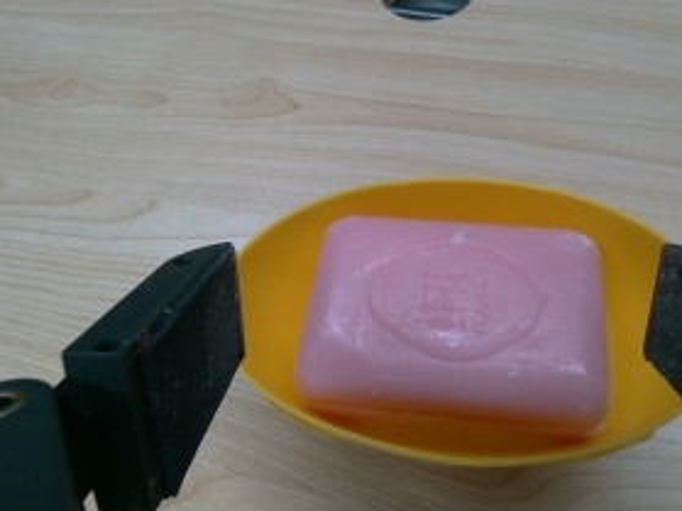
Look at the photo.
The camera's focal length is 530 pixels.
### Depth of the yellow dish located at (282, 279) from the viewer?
approx. 0.157 m

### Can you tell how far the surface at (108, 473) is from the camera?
approx. 0.070 m

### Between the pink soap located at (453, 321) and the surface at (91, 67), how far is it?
approx. 0.250 m

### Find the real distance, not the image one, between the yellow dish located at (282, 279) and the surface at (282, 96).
approx. 0.129 m

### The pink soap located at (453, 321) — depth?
approx. 0.131 m

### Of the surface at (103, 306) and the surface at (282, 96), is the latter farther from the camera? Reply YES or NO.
YES

